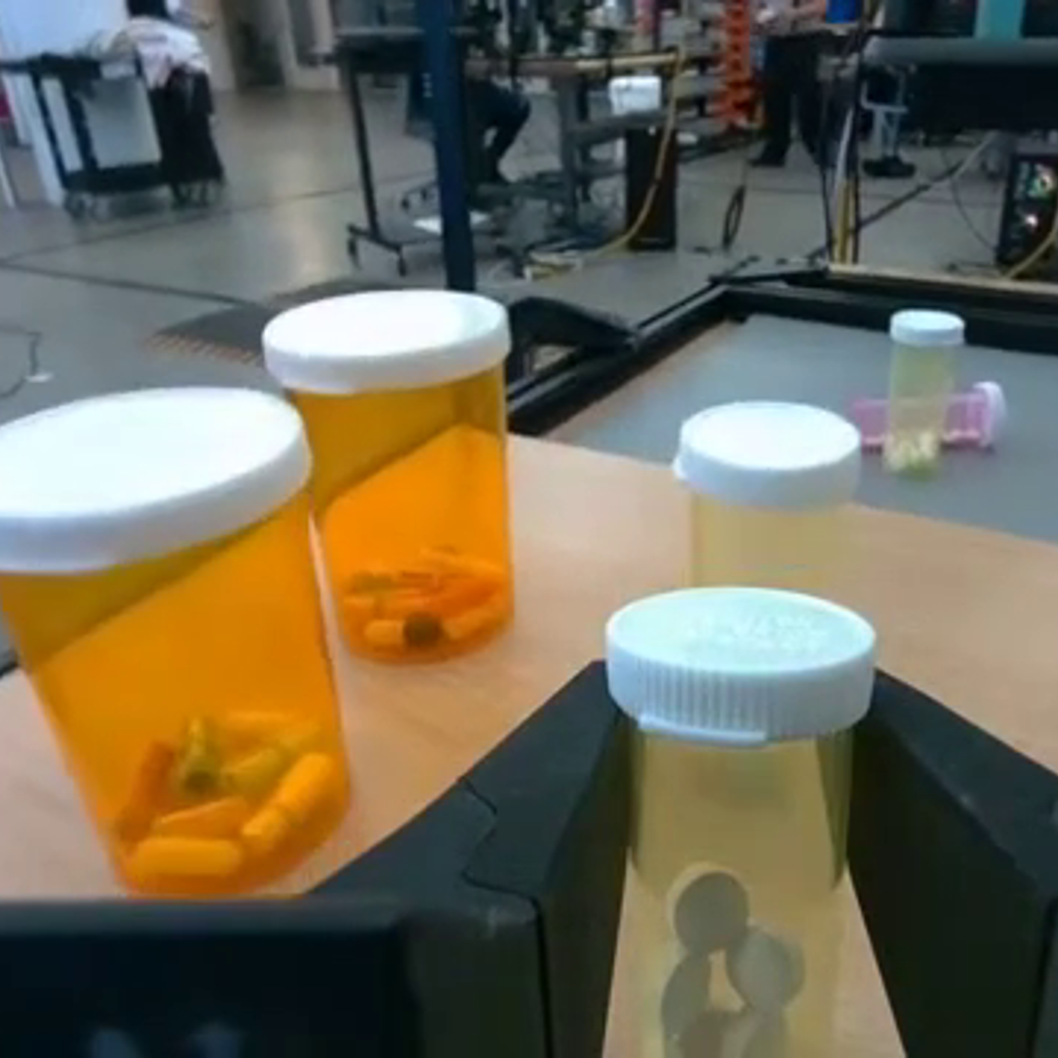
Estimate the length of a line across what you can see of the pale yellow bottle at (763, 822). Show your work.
True size ≈ 2.0 cm
Endpoints: (630, 822), (847, 822)
Size in pixels = 847 - 630 = 217 px
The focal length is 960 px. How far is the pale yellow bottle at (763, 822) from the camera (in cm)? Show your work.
Distance from the camera = focal length × true size / size in pixels = 960 × 2.0 / 217 = 8.8 cm
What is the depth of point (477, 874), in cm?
6.2
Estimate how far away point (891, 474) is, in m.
0.385
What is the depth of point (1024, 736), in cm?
17.8
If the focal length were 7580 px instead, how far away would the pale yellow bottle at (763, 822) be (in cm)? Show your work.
Distance from the camera = focal length × true size / size in pixels = 7580 × 2.0 / 217 = 69.9 cm
